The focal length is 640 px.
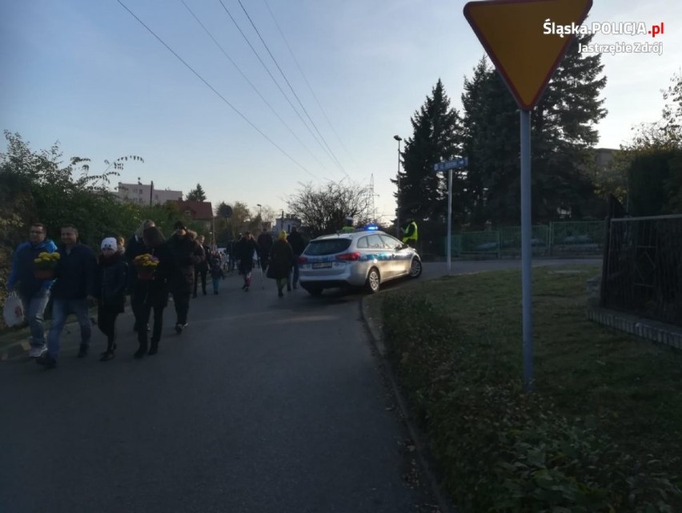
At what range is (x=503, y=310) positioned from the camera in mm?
10141

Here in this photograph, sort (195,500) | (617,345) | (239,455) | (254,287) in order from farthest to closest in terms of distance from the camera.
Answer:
(254,287) > (617,345) > (239,455) > (195,500)

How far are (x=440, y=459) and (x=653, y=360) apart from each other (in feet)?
9.86

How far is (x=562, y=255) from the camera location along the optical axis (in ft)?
103

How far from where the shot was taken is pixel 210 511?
413 centimetres

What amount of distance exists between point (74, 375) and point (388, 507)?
537 cm

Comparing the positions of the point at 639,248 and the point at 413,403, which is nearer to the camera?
the point at 413,403

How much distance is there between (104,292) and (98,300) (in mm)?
293

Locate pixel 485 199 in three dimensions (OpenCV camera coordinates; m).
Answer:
(10.44, -4.08, 45.94)

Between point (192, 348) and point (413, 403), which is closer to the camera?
point (413, 403)

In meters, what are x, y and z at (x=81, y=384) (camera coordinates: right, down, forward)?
(-3.10, 1.52, 7.59)

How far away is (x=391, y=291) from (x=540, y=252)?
18.8 meters

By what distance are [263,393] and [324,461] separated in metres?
2.11

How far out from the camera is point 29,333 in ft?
36.0

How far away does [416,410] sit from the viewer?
17.8ft

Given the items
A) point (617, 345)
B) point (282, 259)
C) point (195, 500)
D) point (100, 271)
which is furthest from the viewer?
point (282, 259)

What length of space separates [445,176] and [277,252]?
3750 cm

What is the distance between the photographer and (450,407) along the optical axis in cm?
430

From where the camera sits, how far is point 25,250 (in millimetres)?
8805

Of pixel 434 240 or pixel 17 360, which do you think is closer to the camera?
pixel 17 360

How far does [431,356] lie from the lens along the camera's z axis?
5.91 m

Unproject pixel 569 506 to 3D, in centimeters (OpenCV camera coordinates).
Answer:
(95, 103, 263)

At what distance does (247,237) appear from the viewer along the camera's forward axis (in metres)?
19.1
